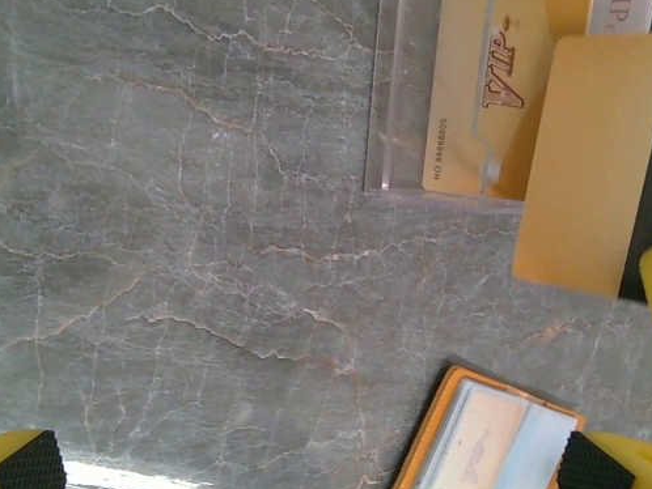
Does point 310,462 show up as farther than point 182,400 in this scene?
Yes

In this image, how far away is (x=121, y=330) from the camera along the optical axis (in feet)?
0.555

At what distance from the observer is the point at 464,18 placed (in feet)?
0.675

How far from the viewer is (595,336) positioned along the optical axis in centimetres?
35.5

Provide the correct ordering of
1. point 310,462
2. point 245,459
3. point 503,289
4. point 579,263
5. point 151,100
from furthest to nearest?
point 503,289, point 310,462, point 245,459, point 579,263, point 151,100

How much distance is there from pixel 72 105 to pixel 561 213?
0.163 m

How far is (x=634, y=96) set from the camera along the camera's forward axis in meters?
0.168

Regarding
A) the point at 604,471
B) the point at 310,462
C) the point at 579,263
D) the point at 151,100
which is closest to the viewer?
the point at 604,471

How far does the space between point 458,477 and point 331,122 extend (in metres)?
0.207

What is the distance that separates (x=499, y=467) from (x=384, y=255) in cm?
16.6

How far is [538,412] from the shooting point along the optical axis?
0.316 meters

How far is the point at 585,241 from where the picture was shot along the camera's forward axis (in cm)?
17.9

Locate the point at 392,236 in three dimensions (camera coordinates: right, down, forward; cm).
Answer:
(2.9, -0.4, 23.0)

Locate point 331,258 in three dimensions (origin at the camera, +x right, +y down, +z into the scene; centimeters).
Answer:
(0.2, 0.6, 21.4)

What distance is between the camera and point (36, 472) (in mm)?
83

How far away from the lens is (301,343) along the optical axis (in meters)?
0.213

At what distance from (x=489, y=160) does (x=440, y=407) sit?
132mm

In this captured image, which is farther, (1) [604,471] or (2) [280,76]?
(2) [280,76]

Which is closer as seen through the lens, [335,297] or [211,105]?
[211,105]

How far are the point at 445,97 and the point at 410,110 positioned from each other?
0.015 m

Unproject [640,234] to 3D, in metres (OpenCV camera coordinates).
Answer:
(0.102, -0.003, 0.170)

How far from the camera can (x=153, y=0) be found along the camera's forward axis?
0.155m

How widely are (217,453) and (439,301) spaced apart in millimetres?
127
